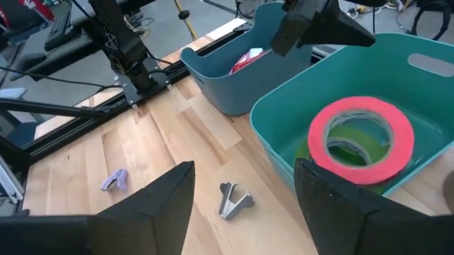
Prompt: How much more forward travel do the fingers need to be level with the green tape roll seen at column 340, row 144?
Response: It's 21.2 cm.

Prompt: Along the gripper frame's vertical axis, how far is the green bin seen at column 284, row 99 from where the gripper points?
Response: The TCP, moving up or down in gripper coordinates to center on the green bin seen at column 284, row 99, needs to go 2.6 cm down.

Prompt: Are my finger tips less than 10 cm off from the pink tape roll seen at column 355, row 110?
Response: nope

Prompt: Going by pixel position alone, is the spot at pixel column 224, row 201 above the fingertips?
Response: Nope.

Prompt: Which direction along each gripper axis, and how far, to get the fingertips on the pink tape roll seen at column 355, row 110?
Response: Measured from the fingertips in gripper coordinates, the pink tape roll seen at column 355, row 110 lies 17.0 cm to the right, 3.2 cm down and 21.1 cm forward.

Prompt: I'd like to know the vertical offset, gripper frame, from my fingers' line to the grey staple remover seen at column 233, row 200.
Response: Around 18.1 cm down, I think.

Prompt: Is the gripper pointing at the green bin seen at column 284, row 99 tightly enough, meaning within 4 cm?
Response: nope

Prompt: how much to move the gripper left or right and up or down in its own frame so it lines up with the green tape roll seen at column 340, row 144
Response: It's 16.0 cm to the right and 8.5 cm down.

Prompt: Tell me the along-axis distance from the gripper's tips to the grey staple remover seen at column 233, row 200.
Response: Roughly 20.9 cm ahead of the tips.

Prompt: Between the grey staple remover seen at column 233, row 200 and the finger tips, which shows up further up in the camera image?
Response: In the camera image, the finger tips appear further up.

